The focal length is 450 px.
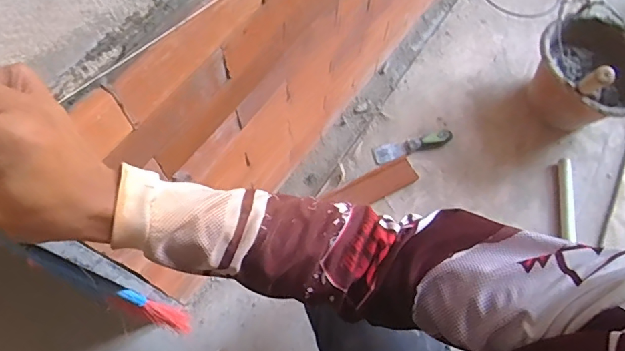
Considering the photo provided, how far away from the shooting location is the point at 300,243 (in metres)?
0.361

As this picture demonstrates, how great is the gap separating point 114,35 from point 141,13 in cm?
3.2

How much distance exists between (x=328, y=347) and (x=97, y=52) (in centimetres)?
52.3

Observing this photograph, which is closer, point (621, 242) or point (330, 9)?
point (330, 9)

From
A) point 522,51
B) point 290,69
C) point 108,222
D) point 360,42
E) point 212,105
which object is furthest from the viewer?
point 522,51

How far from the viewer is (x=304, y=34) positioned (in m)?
0.651

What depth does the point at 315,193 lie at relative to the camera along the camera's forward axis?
102.0 centimetres

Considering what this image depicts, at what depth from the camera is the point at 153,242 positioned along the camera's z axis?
31.5 centimetres

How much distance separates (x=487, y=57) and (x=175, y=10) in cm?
98.8

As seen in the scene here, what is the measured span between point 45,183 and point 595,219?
1069mm

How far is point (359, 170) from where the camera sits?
1053 mm

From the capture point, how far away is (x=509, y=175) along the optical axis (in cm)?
107.6

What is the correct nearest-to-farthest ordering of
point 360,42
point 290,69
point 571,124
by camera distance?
point 290,69 → point 360,42 → point 571,124

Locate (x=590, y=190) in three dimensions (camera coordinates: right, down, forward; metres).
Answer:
(0.627, 0.034, 1.026)

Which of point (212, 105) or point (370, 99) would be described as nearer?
point (212, 105)

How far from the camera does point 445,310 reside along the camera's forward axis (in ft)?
1.095

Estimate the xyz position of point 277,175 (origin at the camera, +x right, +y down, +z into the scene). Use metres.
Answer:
(-0.071, 0.001, 0.925)

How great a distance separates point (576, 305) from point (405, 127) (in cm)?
85.8

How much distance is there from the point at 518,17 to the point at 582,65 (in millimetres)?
282

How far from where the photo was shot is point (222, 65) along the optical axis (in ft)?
1.650

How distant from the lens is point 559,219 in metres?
1.042

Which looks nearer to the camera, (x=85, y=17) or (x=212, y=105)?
(x=85, y=17)

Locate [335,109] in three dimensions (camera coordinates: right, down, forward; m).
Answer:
(0.053, -0.151, 1.045)
